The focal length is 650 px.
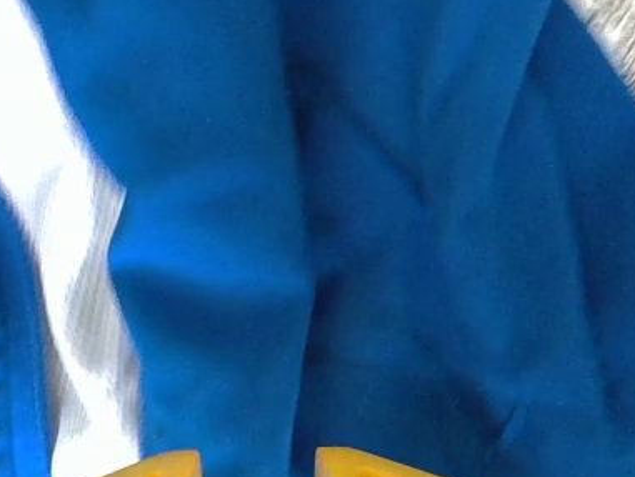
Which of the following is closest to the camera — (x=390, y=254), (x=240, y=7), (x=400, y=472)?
(x=400, y=472)

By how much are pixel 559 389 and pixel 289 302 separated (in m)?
0.06

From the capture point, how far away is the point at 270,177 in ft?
0.44

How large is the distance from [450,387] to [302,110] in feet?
0.23

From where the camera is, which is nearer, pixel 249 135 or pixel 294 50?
pixel 249 135

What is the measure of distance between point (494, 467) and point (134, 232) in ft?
0.29

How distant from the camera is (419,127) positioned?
5.69 inches

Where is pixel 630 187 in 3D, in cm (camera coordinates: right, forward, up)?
(6.8, 14.8, 1.1)

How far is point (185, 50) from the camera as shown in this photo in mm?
125

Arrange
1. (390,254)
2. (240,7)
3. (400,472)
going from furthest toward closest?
1. (390,254)
2. (240,7)
3. (400,472)

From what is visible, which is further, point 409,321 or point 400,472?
point 409,321

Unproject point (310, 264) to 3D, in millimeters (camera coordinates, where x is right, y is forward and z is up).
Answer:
(-2, 140, -6)

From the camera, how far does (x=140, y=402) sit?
14.7cm

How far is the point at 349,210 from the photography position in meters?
0.15

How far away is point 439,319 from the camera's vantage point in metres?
0.14

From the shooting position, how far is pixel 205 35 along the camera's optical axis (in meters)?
0.13

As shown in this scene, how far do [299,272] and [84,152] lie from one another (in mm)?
59

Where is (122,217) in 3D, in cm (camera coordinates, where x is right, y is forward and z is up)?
(-4.0, 13.0, 0.4)

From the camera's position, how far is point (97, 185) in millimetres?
149

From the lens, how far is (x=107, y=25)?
122 mm

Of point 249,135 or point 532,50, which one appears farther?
point 532,50

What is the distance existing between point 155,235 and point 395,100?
0.198 feet
